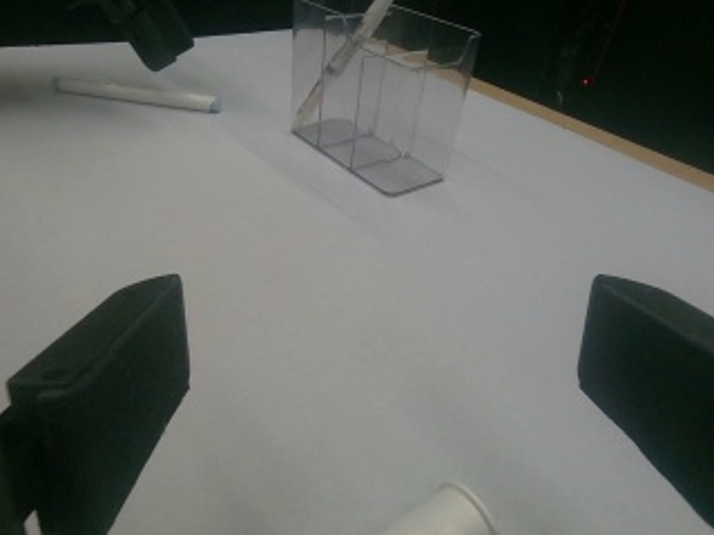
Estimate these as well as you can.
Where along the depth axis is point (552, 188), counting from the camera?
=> 37.7 cm
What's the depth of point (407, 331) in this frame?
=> 23.3 cm
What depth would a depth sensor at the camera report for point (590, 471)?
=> 18.6 cm
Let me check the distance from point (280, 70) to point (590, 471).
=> 47.8 cm
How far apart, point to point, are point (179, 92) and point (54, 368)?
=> 40.5 cm
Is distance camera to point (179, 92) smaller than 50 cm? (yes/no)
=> yes
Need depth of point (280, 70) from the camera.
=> 52.3 cm
